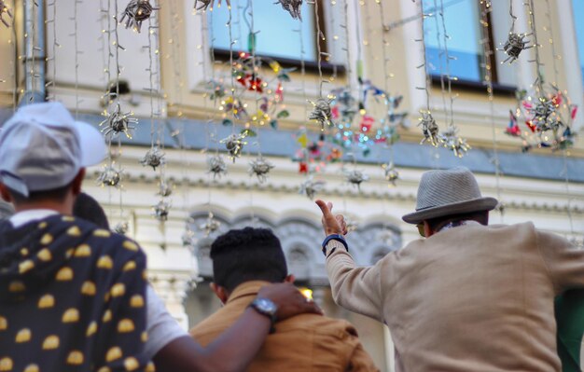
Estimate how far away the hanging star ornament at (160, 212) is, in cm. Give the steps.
Endpoints: (162, 200), (162, 221)
Real size ≈ 12.4 cm
Apparent size = 221 − 200 = 21 px
Focal length ≈ 1150 px
Distance from the camera = focal length × real size / apparent size = 1150 × 12.4 / 21 = 679.0 cm
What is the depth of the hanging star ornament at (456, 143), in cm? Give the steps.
Endpoints: (441, 132), (462, 157)
Real size ≈ 18.5 cm
Apparent size = √((462 − 441)² + (157 − 132)²) = 33 px
Distance from the camera = focal length × real size / apparent size = 1150 × 18.5 / 33 = 644.7 cm
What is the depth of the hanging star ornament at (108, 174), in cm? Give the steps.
Endpoints: (97, 179), (121, 179)
Real size ≈ 12.3 cm
Apparent size = 121 − 97 = 24 px
Distance from the camera = focal length × real size / apparent size = 1150 × 12.3 / 24 = 589.4 cm
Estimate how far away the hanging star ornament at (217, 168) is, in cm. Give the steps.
Endpoints: (215, 155), (215, 178)
Real size ≈ 13.2 cm
Apparent size = 178 − 155 = 23 px
Distance from the camera = focal length × real size / apparent size = 1150 × 13.2 / 23 = 660.0 cm
